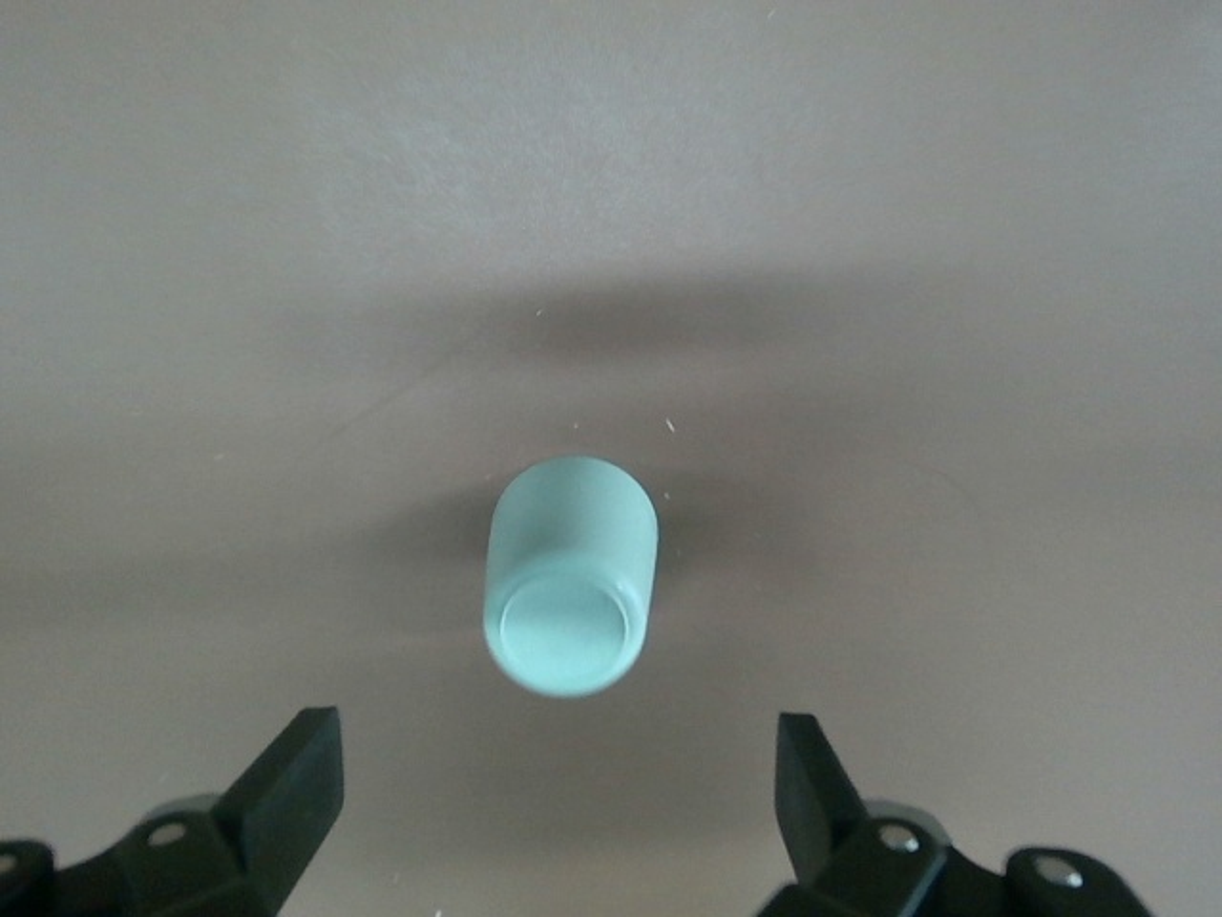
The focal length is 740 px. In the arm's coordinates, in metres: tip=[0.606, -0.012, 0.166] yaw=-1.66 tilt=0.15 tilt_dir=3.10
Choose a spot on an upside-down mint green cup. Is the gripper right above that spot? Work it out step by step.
Upside-down mint green cup: pixel (569, 575)
Spot straight below the gripper: (579, 566)
Error right in the picture ~ -0.003 m
Error up in the picture ~ -0.003 m
Picture right, in the arm's axes = (cos(yaw), sin(yaw)) = (cos(-1.66), sin(-1.66)) = (-0.089, -0.996)
Picture up, in the arm's axes = (-sin(yaw), cos(yaw)) = (0.996, -0.089)
Move = error right * picture right + error up * picture up = -0.003 * (-0.089, -0.996) + (-0.003) * (0.996, -0.089) = (-0.003, 0.003) m
New position = tip + move = (0.606, -0.012) + (-0.003, 0.003) = (0.603, -0.009) m
Length of the move = sqrt((-0.003)**2 + 0.003**2) = 0.004 m
Lined up (within 0.02 m)? 0.004 < 0.02, so yes
